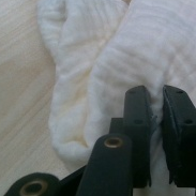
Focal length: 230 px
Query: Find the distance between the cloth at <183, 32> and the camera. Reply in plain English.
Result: Seen from the camera, the cloth at <183, 32> lies at a depth of 4.4 inches.
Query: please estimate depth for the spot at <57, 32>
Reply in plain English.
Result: The camera is separated from the spot at <57, 32> by 5.4 inches.
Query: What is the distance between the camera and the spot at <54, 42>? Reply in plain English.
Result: The depth of the spot at <54, 42> is 5.4 inches.
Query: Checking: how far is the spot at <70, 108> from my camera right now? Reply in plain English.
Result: Relative to the camera, the spot at <70, 108> sits at a depth of 4.3 inches.
